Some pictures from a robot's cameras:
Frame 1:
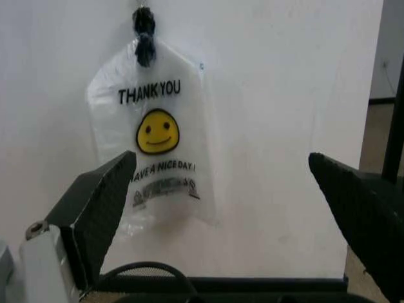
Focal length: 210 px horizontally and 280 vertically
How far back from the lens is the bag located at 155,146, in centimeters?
53.9 centimetres
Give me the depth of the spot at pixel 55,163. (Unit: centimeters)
60.7 centimetres
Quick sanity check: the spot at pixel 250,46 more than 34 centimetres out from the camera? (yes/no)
yes
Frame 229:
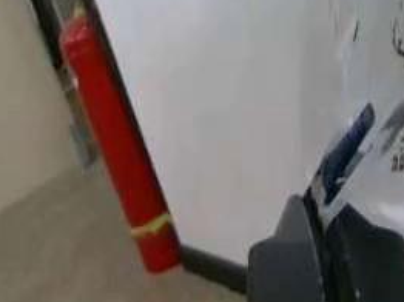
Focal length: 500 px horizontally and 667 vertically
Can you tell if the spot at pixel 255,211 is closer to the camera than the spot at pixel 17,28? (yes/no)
yes
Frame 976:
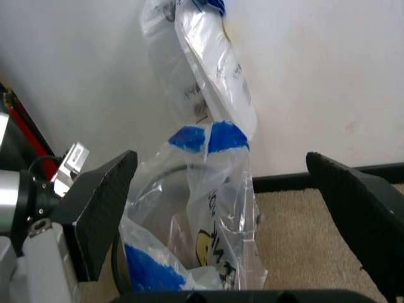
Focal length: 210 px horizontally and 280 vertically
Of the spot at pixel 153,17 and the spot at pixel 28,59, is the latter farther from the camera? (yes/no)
yes
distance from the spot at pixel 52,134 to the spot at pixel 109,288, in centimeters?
55.5 centimetres
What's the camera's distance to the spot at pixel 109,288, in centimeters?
66.6 centimetres
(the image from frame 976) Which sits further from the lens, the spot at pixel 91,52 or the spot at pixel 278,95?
the spot at pixel 91,52
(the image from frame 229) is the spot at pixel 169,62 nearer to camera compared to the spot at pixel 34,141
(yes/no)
yes
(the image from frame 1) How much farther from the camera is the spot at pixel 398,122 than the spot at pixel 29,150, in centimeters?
27.2 centimetres
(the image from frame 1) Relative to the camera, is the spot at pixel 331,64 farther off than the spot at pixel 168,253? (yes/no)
no
